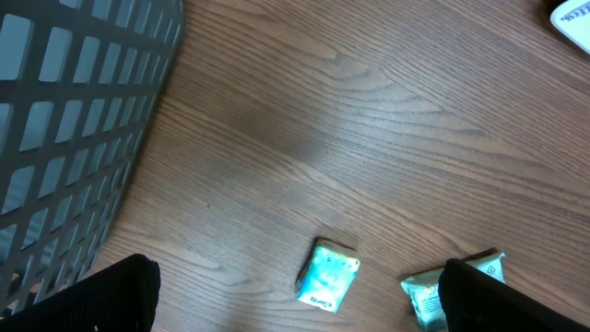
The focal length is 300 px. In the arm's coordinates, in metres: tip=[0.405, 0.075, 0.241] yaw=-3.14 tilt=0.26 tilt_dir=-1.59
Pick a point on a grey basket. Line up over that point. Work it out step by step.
Grey basket: at (88, 49)
Going straight down, the gripper lands at: (295, 153)
Offset right in the image ~ -0.111 m
Offset up in the image ~ 0.080 m
Image right, in the arm's axes = (cos(yaw), sin(yaw)) = (cos(-3.14), sin(-3.14)) = (-1.000, -0.002)
Image up, in the arm's axes = (-sin(yaw), cos(yaw)) = (0.002, -1.000)
Move = offset right * image right + offset up * image up = -0.111 * (-1.000, -0.002) + 0.080 * (0.002, -1.000) = (0.111, -0.080) m
Goal = tip + move = (0.405, 0.075) + (0.111, -0.080) = (0.516, -0.005) m
Length of the move = sqrt(0.111**2 + (-0.080)**2) = 0.137 m
Lined up before the move (within 0.02 m)? 0.137 >= 0.02, so no
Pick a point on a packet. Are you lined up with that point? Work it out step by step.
Packet: at (328, 273)
Going straight down, the gripper lands at: (295, 153)
Offset right in the image ~ 0.040 m
Offset up in the image ~ -0.132 m
Image right, in the arm's axes = (cos(yaw), sin(yaw)) = (cos(-3.14), sin(-3.14)) = (-1.000, -0.002)
Image up, in the arm's axes = (-sin(yaw), cos(yaw)) = (0.002, -1.000)
Move = offset right * image right + offset up * image up = 0.040 * (-1.000, -0.002) + (-0.132) * (0.002, -1.000) = (-0.040, 0.132) m
Goal = tip + move = (0.405, 0.075) + (-0.040, 0.132) = (0.365, 0.207) m
Length of the move = sqrt((-0.040)**2 + 0.132**2) = 0.138 m
Lined up (within 0.02 m)? 0.138 >= 0.02, so no
